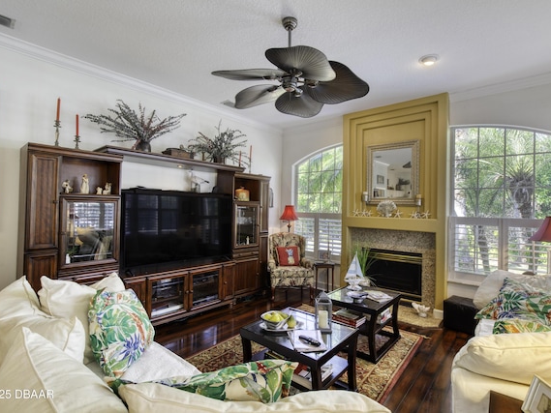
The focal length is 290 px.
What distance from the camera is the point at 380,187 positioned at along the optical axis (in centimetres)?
434

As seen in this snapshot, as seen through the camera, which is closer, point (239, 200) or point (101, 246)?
point (101, 246)

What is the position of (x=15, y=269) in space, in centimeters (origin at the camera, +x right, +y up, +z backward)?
(-244, -59, -279)

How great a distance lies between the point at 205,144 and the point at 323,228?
2427 millimetres

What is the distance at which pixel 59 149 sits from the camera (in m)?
2.67

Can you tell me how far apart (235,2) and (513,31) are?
2.33 metres

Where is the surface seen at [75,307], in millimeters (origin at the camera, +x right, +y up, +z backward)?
(-1161, -585, -1707)

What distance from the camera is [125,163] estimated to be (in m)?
3.52

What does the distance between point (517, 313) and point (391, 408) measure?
124 cm

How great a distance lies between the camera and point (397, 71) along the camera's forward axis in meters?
3.11

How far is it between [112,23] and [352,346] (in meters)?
3.26

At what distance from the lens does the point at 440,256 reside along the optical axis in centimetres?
369

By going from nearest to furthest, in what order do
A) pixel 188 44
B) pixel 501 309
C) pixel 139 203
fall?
pixel 501 309, pixel 188 44, pixel 139 203

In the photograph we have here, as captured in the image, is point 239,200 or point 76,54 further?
point 239,200

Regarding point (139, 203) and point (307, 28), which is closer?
point (307, 28)

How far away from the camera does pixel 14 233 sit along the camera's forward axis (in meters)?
2.79

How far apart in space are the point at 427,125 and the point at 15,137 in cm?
469

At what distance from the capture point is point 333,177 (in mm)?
5023

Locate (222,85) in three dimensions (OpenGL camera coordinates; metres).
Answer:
(-0.65, 1.51, -3.59)

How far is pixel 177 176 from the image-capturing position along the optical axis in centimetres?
399

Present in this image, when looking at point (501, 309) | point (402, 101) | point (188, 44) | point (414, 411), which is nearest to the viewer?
point (414, 411)

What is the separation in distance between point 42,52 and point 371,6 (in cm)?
308

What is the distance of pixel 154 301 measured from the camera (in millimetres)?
3288
